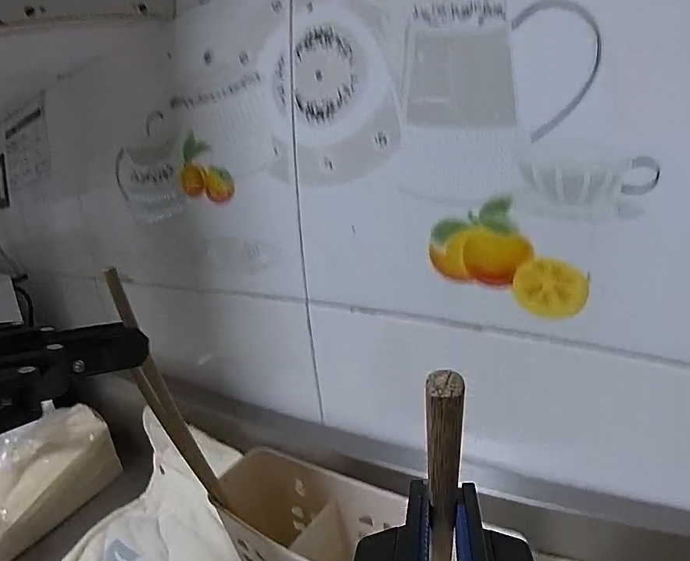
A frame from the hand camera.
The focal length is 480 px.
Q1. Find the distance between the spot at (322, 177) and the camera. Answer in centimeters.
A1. Approx. 32.1 centimetres

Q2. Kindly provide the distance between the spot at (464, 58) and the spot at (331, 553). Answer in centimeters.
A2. Approx. 32.1 centimetres

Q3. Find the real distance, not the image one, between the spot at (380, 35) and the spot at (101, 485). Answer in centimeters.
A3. Approx. 55.0 centimetres

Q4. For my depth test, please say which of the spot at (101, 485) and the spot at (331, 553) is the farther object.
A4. The spot at (101, 485)

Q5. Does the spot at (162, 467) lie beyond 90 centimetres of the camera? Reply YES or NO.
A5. NO

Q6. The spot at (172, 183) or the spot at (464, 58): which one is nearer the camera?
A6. The spot at (464, 58)

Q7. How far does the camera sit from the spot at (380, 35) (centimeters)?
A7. Approx. 26.9 centimetres

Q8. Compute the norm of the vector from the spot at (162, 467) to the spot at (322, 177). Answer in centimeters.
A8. Approx. 35.6 centimetres

